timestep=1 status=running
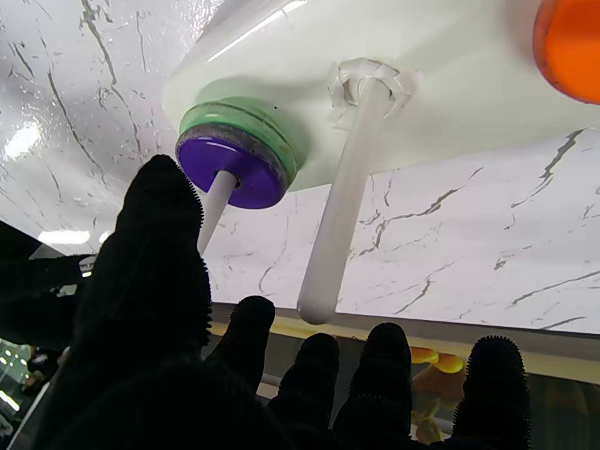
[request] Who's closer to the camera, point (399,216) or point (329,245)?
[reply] Point (329,245), I think.
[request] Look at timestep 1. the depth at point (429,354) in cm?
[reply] Approximately 58.6cm.
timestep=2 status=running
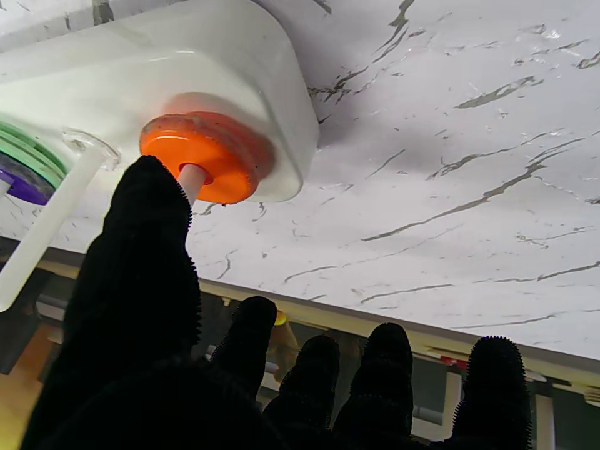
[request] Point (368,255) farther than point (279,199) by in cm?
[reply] Close to 10.4cm.
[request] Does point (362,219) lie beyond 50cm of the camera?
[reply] No
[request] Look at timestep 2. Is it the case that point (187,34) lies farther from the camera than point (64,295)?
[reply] No
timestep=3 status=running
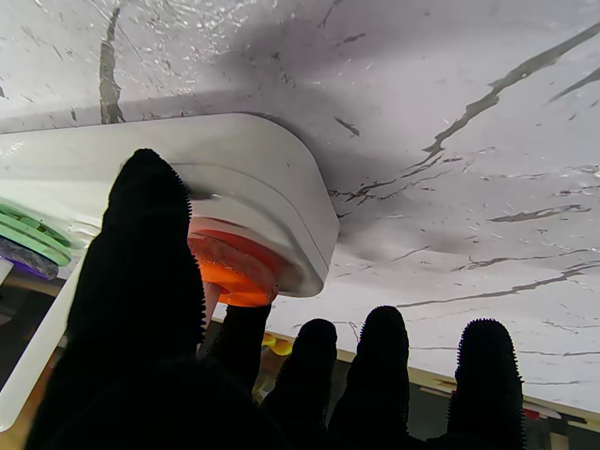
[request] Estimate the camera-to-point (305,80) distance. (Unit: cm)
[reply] Close to 9.8cm.
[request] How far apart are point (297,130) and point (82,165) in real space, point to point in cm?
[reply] roughly 8.6cm
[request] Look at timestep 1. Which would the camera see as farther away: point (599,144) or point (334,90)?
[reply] I think point (599,144).
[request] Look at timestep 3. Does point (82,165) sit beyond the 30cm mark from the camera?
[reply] No
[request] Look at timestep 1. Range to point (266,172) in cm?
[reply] Close to 14.6cm.
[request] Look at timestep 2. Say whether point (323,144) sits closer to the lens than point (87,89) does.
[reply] No
